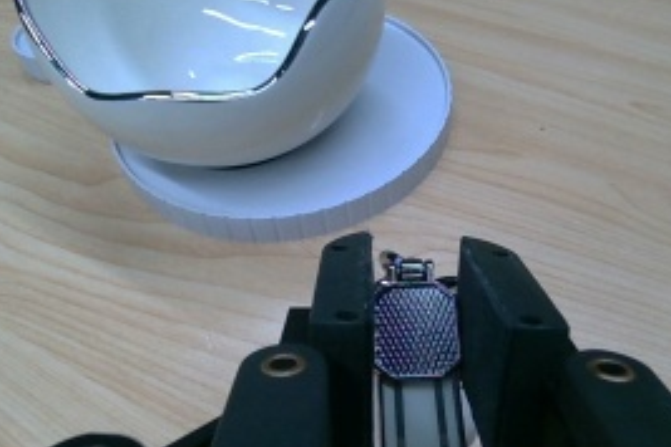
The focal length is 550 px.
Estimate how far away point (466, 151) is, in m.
0.262
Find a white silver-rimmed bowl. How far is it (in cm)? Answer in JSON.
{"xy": [207, 56], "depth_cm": 26.4}
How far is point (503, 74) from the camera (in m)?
0.297
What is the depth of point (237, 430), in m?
0.061
